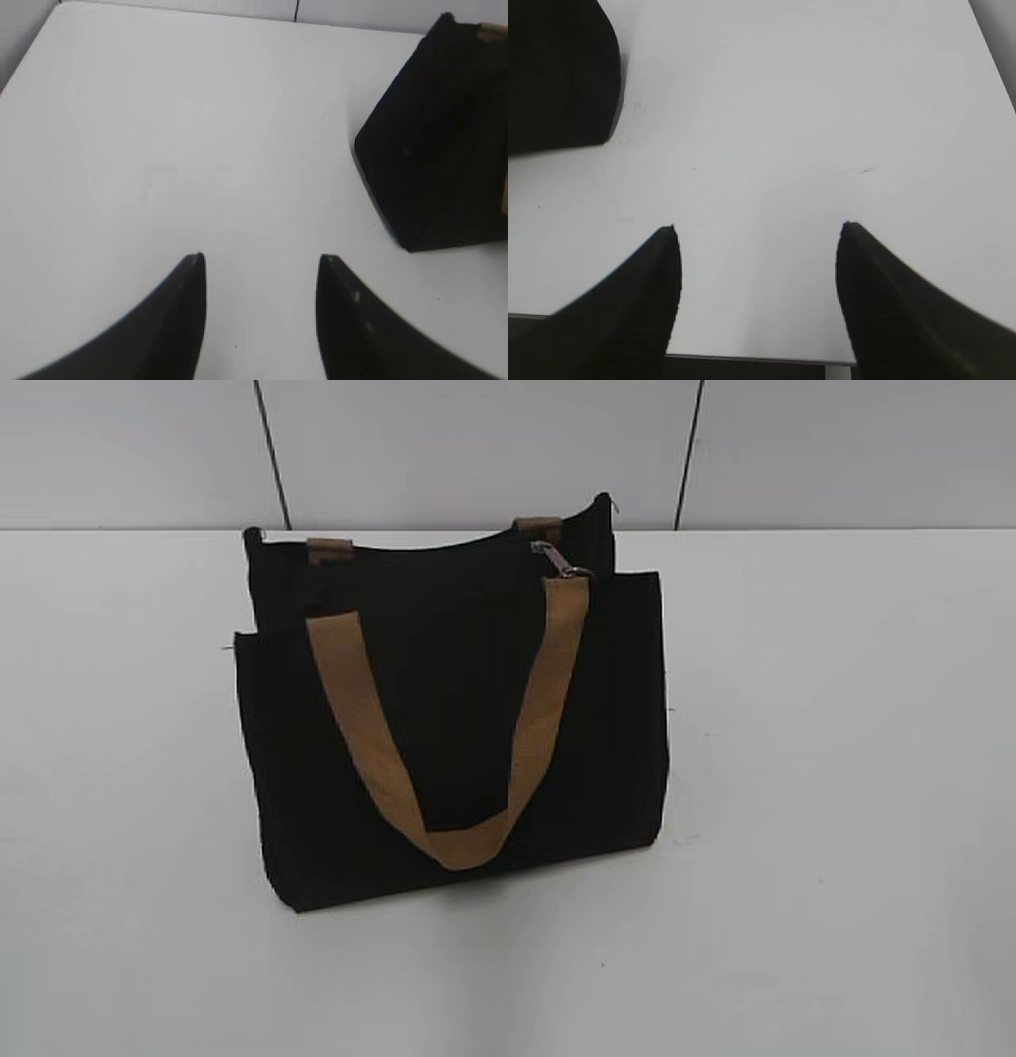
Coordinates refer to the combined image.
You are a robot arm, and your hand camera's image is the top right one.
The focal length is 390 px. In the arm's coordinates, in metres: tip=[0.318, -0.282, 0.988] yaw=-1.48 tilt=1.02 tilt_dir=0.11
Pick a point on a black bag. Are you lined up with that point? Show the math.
Black bag: at (555, 71)
Spot straight below the gripper: (766, 366)
Error right in the image ≈ -0.182 m
Error up in the image ≈ 0.231 m
Image right, in the arm's axes = (cos(yaw), sin(yaw)) = (cos(-1.48), sin(-1.48)) = (0.091, -0.996)
Image up, in the arm's axes = (-sin(yaw), cos(yaw)) = (0.996, 0.091)
Move = error right × image right + error up × image up = -0.182 × (0.091, -0.996) + 0.231 × (0.996, 0.091) = (0.214, 0.202) m
Target = tip + move = (0.318, -0.282) + (0.214, 0.202) = (0.532, -0.080) m
Distance to move = √(0.214² + 0.202²) = 0.294 m
Lined up (within 0.02 m)? 0.294 ≥ 0.02, so no
